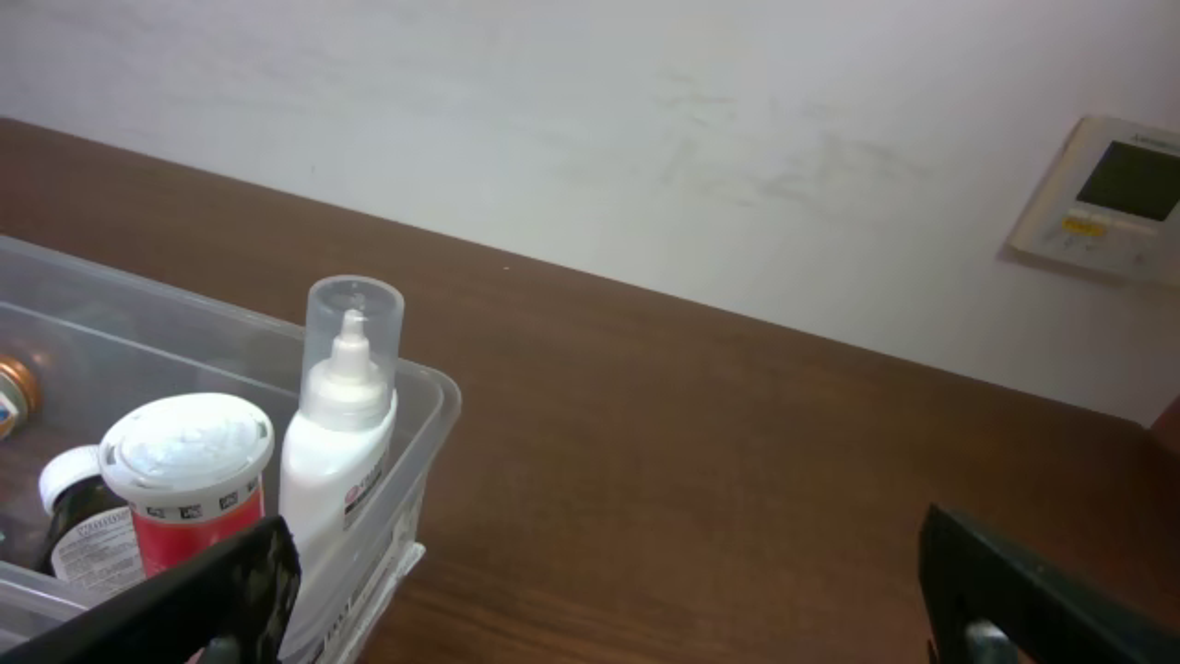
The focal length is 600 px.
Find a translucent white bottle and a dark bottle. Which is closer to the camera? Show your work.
Translucent white bottle: at (338, 462), depth ≈ 18.7 cm
Dark bottle: at (93, 550), depth ≈ 21.4 cm
Comparison: 18.7 < 21.4
Closer: translucent white bottle
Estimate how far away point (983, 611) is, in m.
0.073
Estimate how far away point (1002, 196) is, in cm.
53.3
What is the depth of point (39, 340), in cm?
27.7
